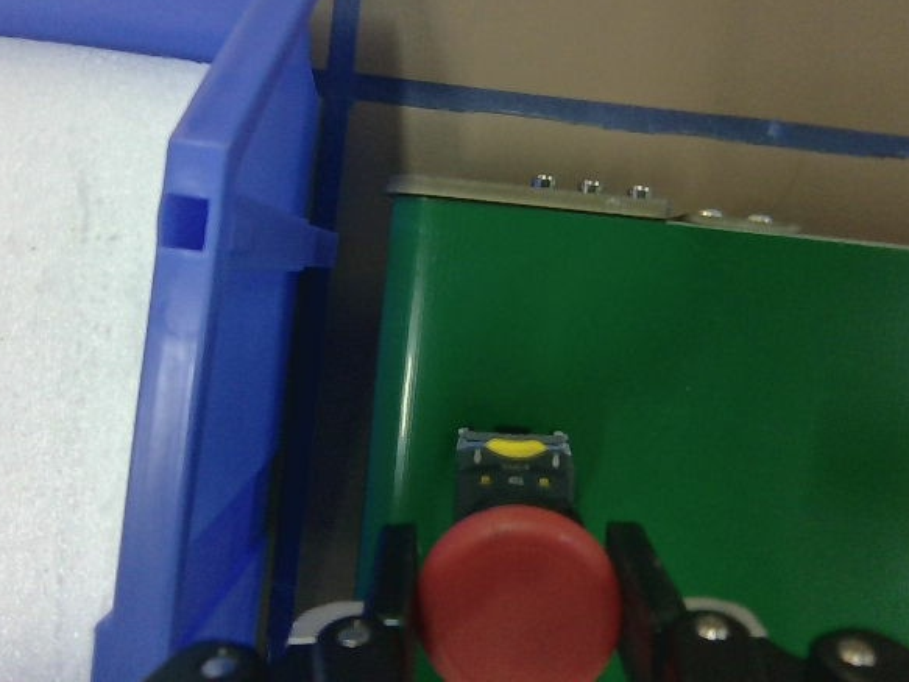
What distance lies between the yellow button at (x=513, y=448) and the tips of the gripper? 3.2 centimeters away.
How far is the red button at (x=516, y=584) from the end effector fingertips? 1.8 centimeters in a straight line.
